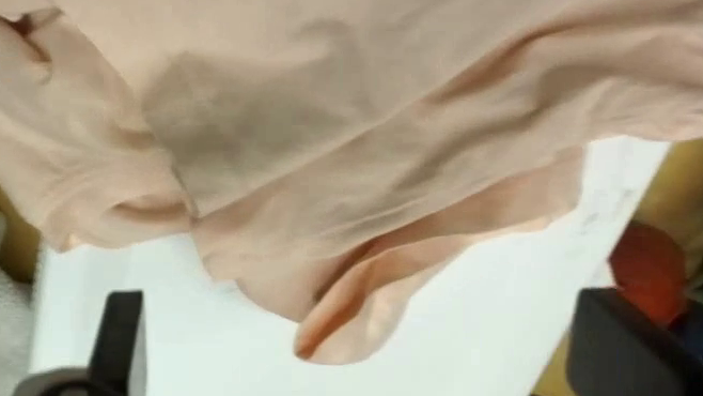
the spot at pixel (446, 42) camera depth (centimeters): 31.6
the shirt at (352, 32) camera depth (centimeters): 30.8
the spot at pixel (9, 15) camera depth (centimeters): 29.6
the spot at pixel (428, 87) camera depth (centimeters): 31.7
